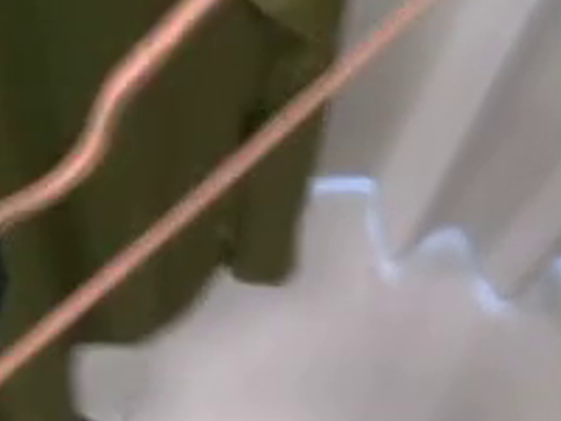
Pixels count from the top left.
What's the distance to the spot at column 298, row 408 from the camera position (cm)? 119.8 centimetres.
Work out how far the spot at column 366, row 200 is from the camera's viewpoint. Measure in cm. 138.5 centimetres.
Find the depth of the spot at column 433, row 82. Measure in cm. 115.2 centimetres.
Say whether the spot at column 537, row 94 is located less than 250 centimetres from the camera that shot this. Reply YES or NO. YES.
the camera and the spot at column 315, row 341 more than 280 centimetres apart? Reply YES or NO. NO.
